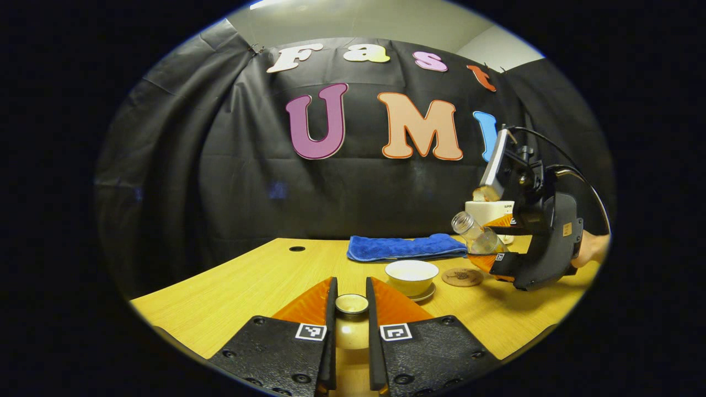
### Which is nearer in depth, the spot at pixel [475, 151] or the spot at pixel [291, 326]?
the spot at pixel [291, 326]

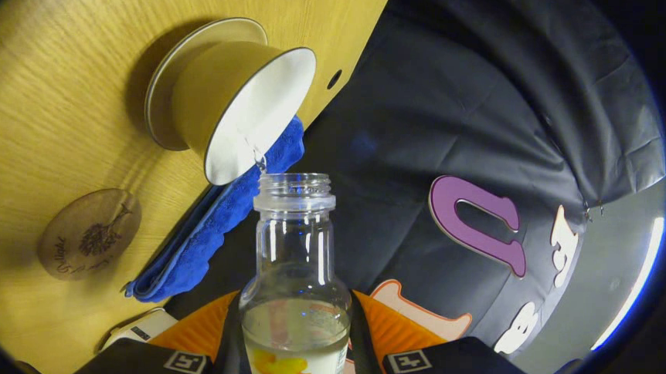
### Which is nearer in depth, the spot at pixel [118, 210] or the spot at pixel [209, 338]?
the spot at pixel [209, 338]

